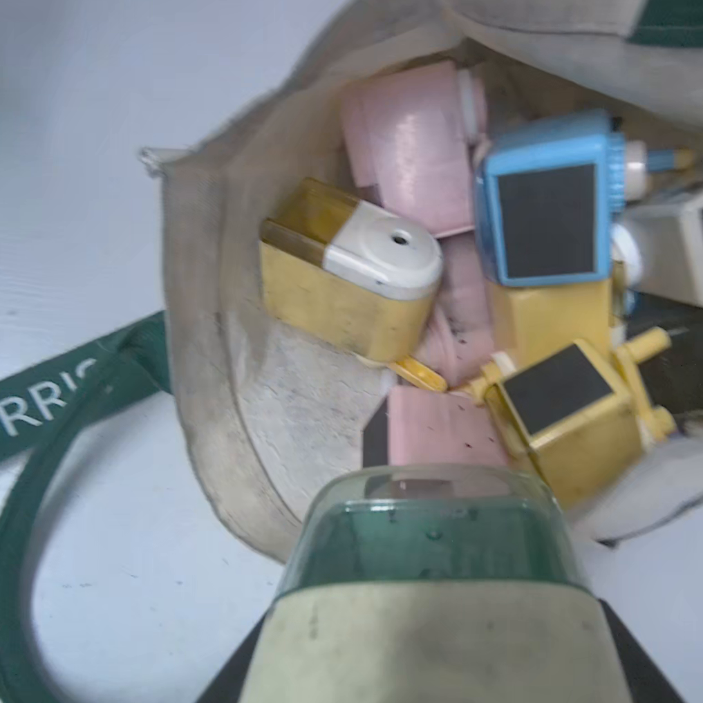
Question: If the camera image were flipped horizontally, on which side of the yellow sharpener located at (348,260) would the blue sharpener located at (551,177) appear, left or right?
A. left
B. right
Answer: A

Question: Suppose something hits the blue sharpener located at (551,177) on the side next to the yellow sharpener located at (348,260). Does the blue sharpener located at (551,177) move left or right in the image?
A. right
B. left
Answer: A

